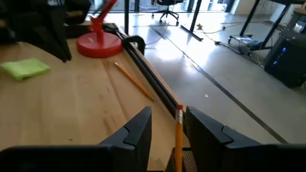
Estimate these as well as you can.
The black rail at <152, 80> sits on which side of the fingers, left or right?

Left, I think.

